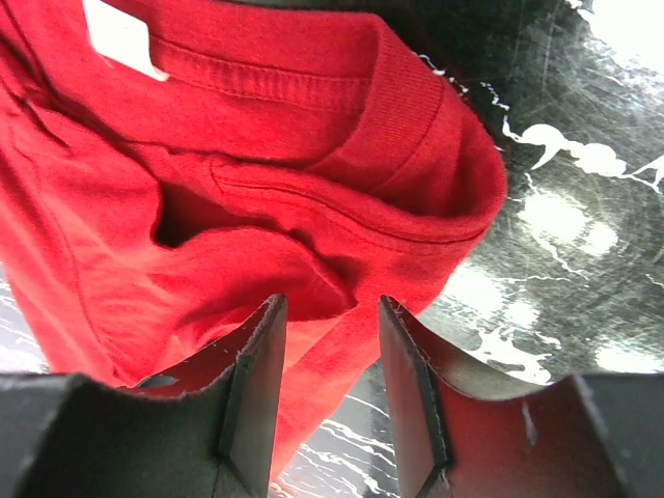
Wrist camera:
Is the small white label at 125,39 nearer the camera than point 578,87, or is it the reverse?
Point 578,87.
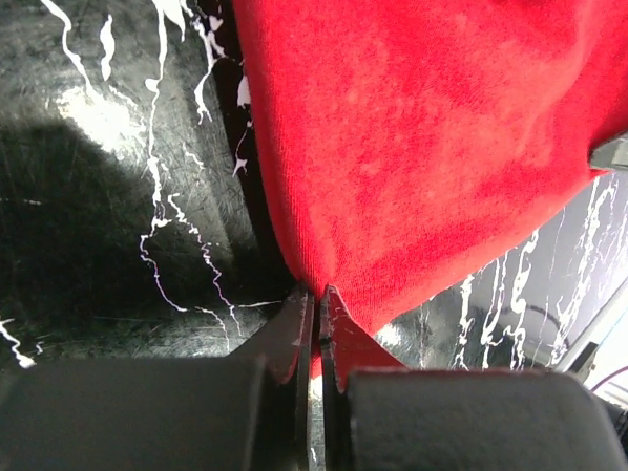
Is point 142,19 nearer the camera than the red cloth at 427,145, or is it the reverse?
Point 142,19.
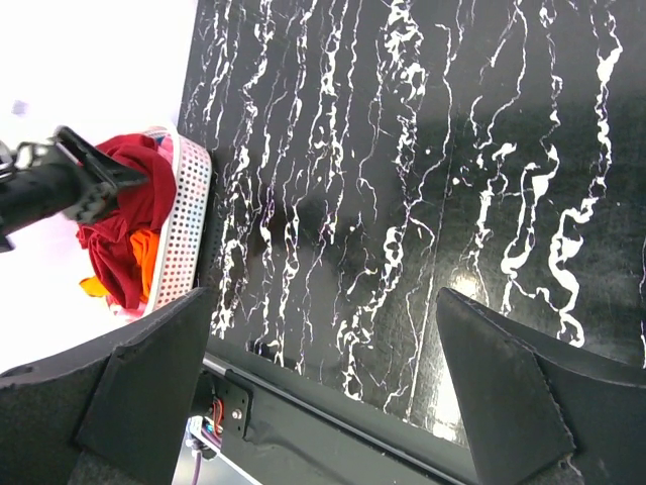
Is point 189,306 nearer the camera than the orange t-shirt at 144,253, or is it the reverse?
Point 189,306.
